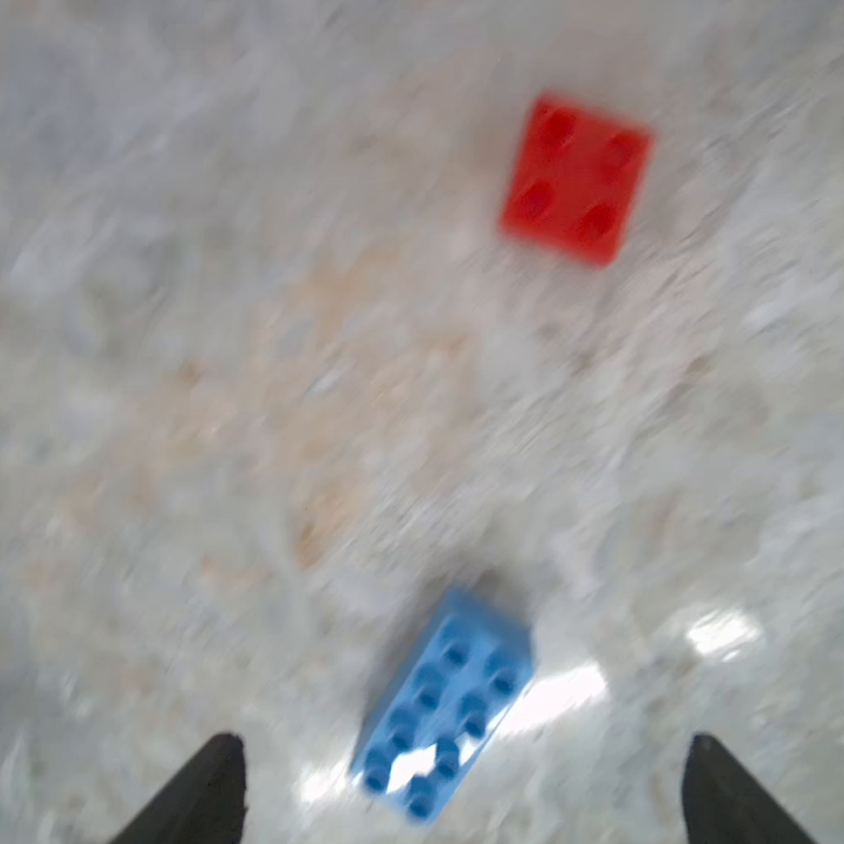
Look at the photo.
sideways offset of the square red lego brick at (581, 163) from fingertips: 26 mm to the right.
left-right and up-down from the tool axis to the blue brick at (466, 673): 4 mm to the left; 52 mm down.
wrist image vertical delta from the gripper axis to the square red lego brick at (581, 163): 79 mm up.
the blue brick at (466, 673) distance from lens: 177 mm.
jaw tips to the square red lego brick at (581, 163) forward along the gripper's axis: 102 mm.
